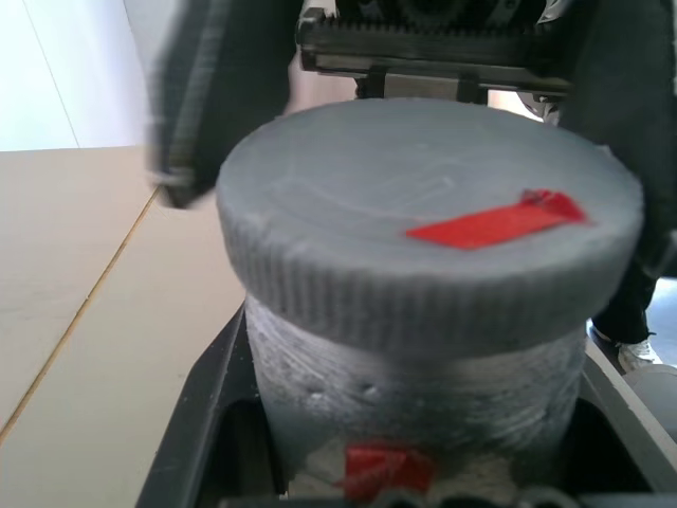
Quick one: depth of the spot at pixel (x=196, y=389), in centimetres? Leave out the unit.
6.1
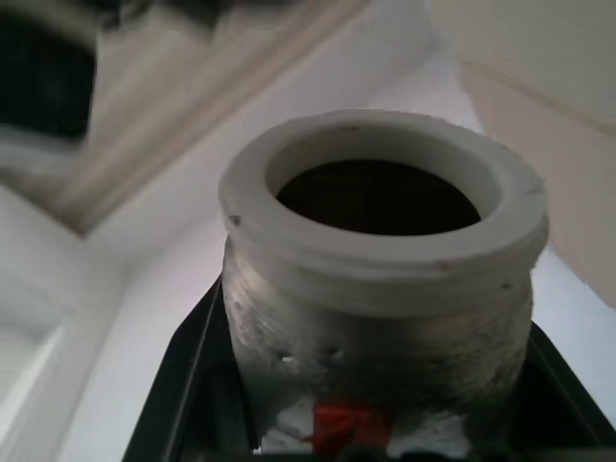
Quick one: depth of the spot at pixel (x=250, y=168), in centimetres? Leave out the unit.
5.9
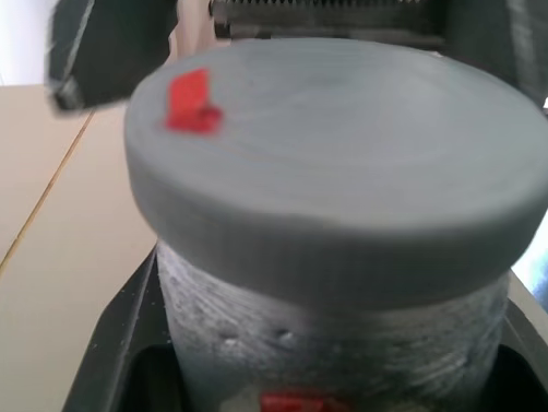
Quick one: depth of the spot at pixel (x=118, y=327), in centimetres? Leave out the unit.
6.3
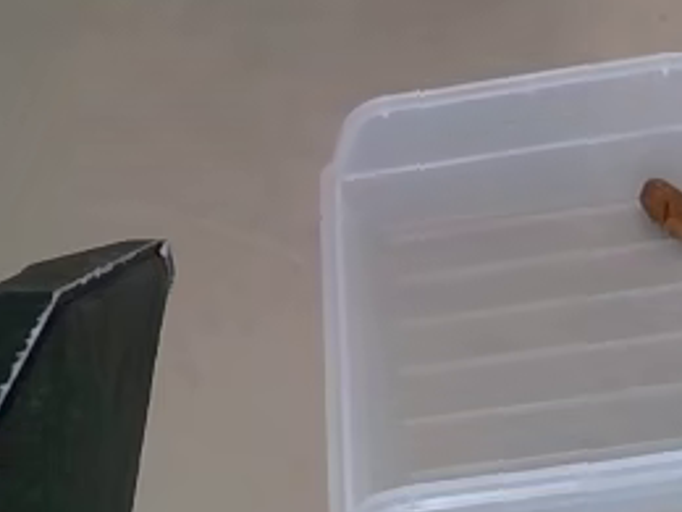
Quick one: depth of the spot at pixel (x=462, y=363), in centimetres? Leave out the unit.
25.9
